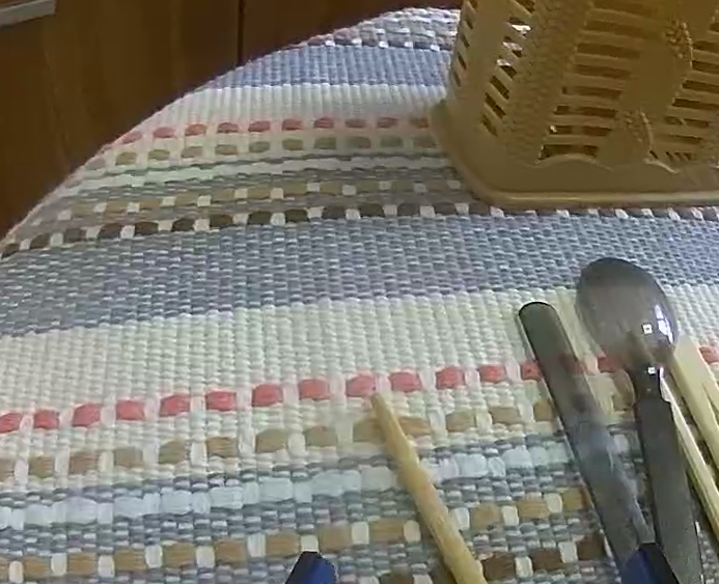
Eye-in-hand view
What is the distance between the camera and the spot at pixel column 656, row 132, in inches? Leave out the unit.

8.3

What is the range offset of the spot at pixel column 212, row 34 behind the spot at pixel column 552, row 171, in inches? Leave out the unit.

4.8

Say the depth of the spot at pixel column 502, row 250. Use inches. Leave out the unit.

8.4

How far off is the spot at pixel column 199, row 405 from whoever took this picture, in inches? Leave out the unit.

6.6

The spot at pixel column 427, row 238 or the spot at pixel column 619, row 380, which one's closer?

spot at pixel column 619, row 380

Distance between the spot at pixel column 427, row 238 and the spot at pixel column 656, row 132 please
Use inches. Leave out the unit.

3.7

